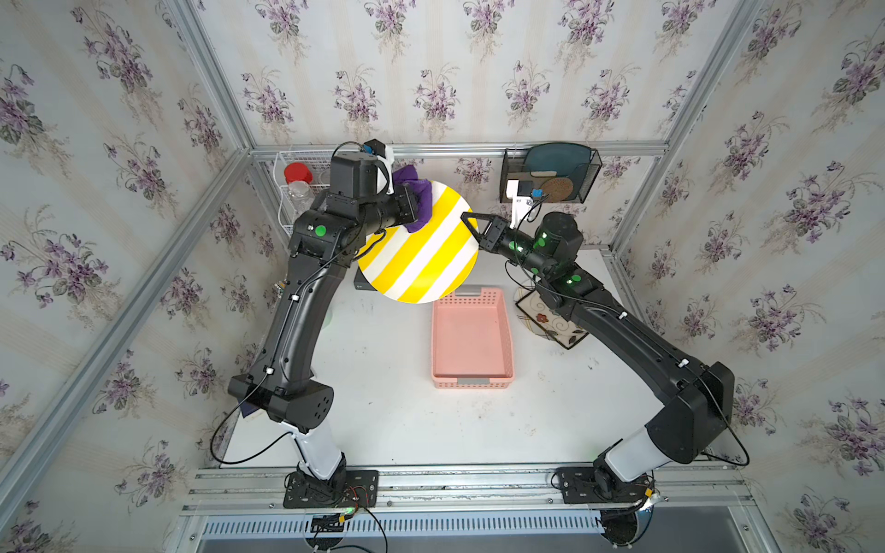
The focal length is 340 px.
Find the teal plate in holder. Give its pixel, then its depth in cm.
(565, 161), 93.9 cm
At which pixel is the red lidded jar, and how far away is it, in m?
(292, 172), 0.928 m
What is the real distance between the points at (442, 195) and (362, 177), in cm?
23.8
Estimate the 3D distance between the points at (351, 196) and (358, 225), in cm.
4.1
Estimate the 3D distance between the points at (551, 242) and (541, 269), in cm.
7.3
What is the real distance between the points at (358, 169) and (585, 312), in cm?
40.0
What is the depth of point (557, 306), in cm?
56.0
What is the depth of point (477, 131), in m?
0.96
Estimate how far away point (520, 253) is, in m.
0.61
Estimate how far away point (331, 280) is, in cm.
45.0
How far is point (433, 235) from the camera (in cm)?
67.9
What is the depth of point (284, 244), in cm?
120.9
